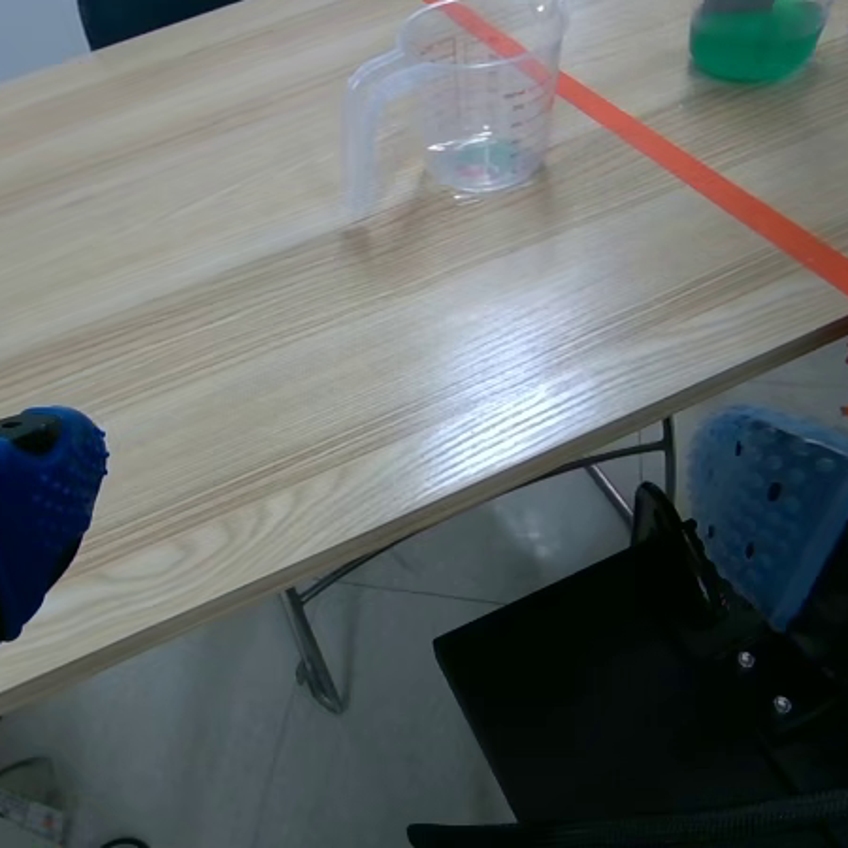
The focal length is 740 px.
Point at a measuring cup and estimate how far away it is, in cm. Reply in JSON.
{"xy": [456, 80], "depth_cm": 38.5}
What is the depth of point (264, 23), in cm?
66.2
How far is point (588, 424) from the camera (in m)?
0.325
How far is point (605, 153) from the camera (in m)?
0.451
